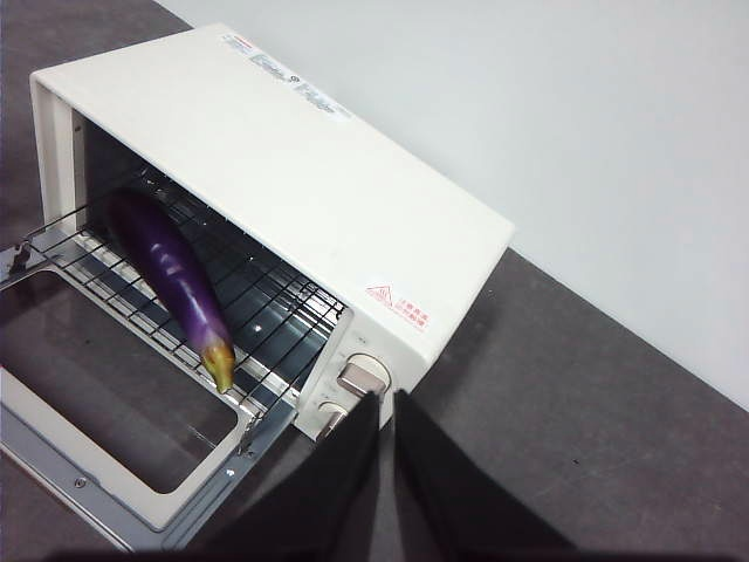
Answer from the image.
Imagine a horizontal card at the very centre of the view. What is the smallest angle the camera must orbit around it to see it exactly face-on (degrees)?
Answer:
46°.
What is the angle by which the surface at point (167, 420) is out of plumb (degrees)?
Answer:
89°.
